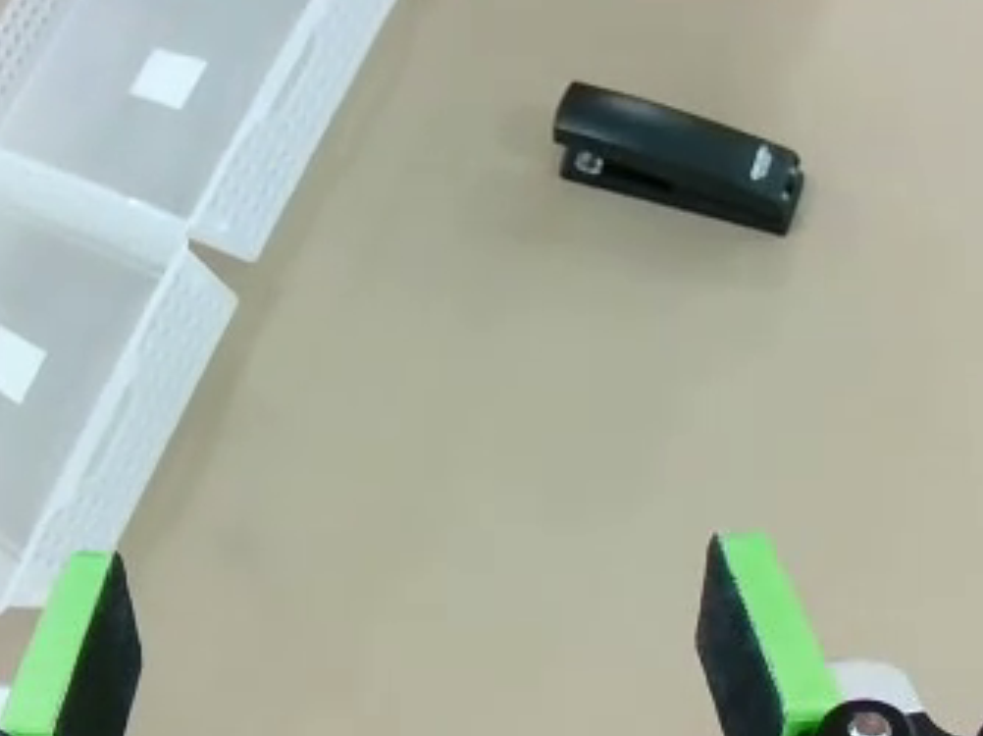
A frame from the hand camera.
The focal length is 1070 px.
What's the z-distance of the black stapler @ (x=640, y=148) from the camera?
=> 0.473 metres.
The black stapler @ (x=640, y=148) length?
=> 0.118 metres.
